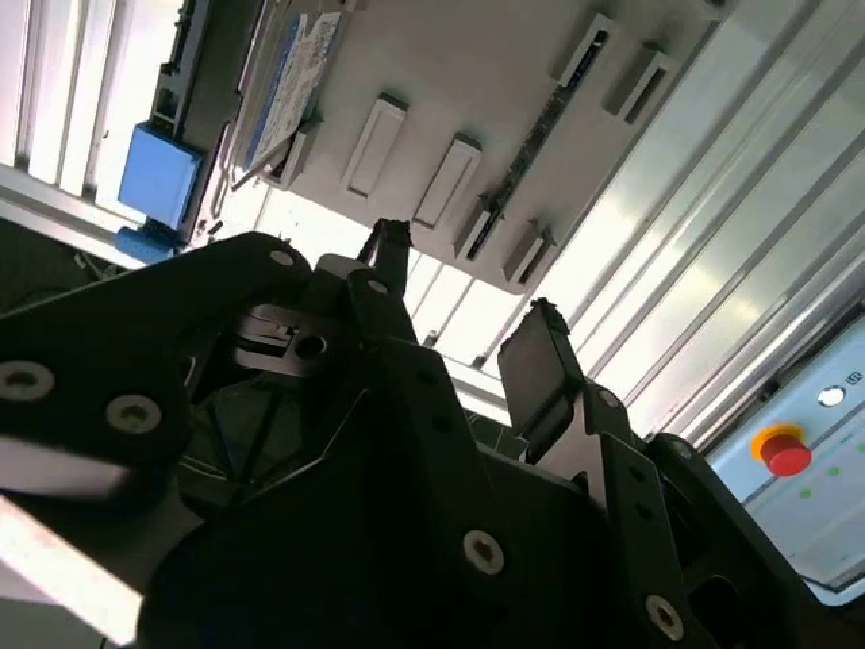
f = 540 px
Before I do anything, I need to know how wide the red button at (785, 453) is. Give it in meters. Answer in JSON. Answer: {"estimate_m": 0.026}
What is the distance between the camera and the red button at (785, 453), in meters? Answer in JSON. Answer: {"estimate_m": 0.352}
